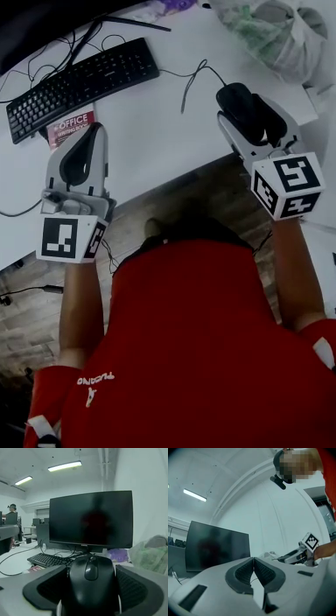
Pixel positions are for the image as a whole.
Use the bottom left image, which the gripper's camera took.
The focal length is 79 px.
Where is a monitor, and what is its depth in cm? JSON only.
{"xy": [90, 520], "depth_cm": 52.0}
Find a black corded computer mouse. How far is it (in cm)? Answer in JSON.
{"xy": [90, 597], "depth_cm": 6.2}
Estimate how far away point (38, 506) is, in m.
4.372
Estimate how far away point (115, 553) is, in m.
0.528
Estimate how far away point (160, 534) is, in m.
0.439
